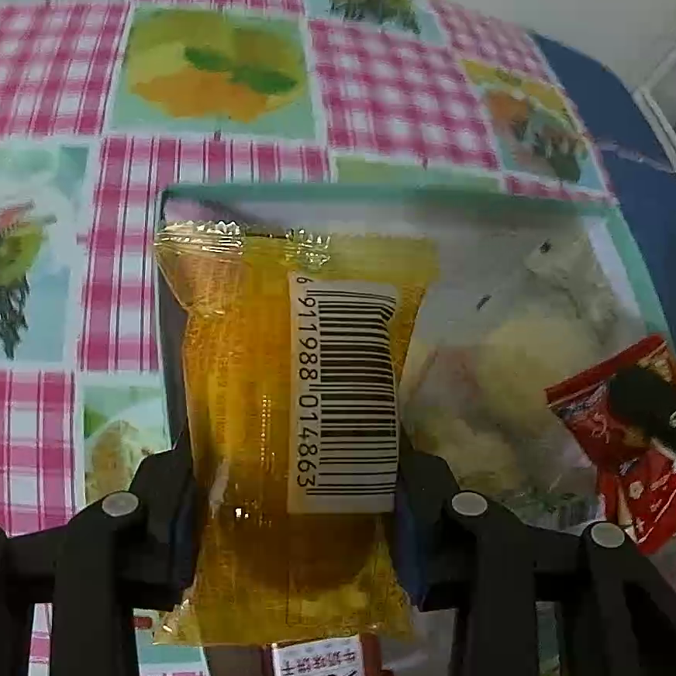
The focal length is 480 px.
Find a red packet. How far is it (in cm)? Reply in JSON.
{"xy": [650, 494], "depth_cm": 13.1}
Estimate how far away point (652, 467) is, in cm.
13.3
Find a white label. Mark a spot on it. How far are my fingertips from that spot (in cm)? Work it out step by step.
Where the fingertips would meet: pixel (287, 418), depth ≈ 13.1 cm
White label: pixel (344, 403), depth ≈ 9.0 cm
Forward = object depth - fingertip depth = 9.0 - 13.1 = -4.1 cm
Right of the fingertips ≈ 1.1 cm
Down from the fingertips ≈ -1.4 cm
Total distance = sqrt(forward^2 + right^2 + down^2) = sqrt((-4.1)^2 + 1.1^2 + (-1.4)^2) = 4.5 cm
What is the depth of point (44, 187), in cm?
20.6
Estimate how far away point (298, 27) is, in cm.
28.7
